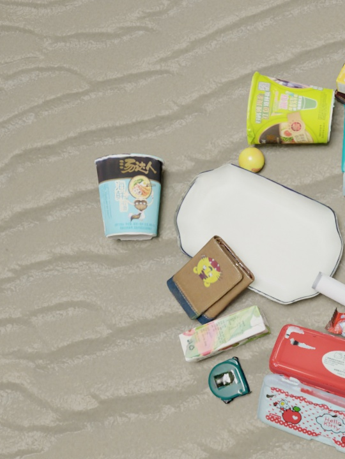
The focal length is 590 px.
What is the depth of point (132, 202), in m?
0.85
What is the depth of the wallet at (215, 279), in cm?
85.2
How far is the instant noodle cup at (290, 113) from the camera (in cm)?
88.4
